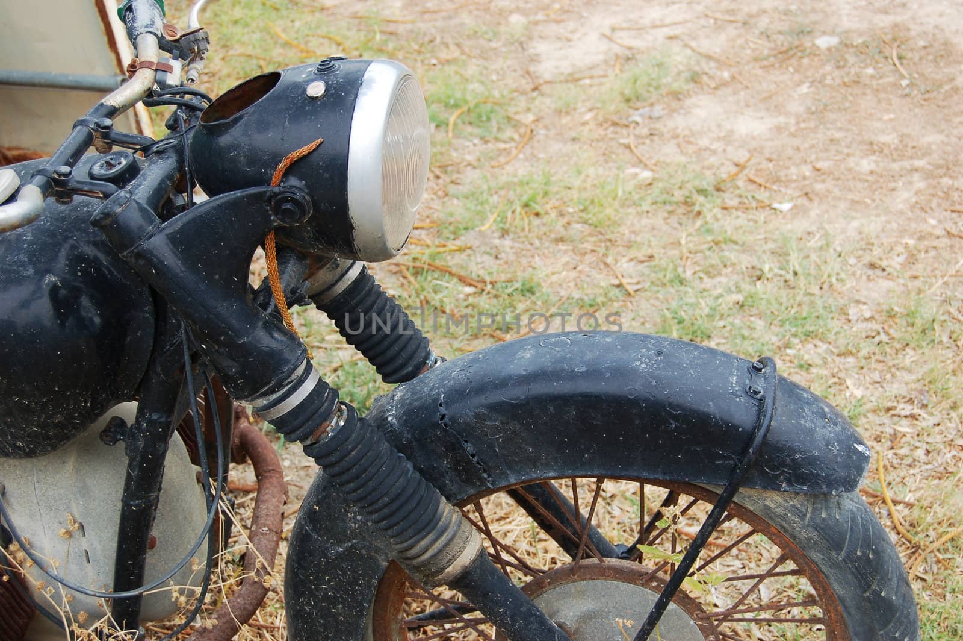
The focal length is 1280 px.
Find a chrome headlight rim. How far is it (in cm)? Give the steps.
Pixel: (373, 161)
Opposite edges: (369, 259), (380, 59)
Span in the image = sqrt((380 - 369)**2 + (259 - 59)**2) = 200 px
True span ~ 19.1 cm
Depth = focal length * true span / span in the image = 1280 * 19.1 / 200 = 122.2 cm
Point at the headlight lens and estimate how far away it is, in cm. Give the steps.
Pixel: (386, 160)
Opposite edges: (378, 258), (394, 62)
Span in the image = sqrt((394 - 378)**2 + (258 - 62)**2) = 197 px
True span ~ 19.0 cm
Depth = focal length * true span / span in the image = 1280 * 19.0 / 197 = 123.5 cm
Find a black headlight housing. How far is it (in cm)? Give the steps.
Pixel: (342, 165)
Opposite edges: (201, 115), (427, 178)
Span in the image = sqrt((427 - 201)**2 + (178 - 115)**2) = 235 px
True span ~ 22.6 cm
Depth = focal length * true span / span in the image = 1280 * 22.6 / 235 = 123.1 cm
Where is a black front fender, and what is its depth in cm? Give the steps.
Pixel: (614, 417)
Opposite edges: (380, 402), (865, 444)
Span in the image = sqrt((865 - 380)**2 + (444 - 402)**2) = 487 px
True span ~ 50.9 cm
Depth = focal length * true span / span in the image = 1280 * 50.9 / 487 = 133.8 cm
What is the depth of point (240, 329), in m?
1.234
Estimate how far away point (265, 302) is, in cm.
128.3
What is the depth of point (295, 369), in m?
1.259
